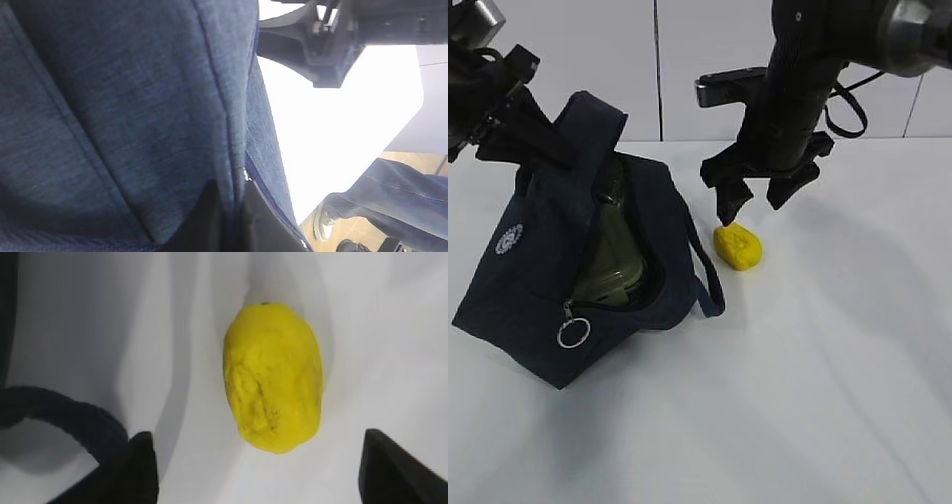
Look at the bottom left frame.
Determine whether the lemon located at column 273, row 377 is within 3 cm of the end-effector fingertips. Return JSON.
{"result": false}
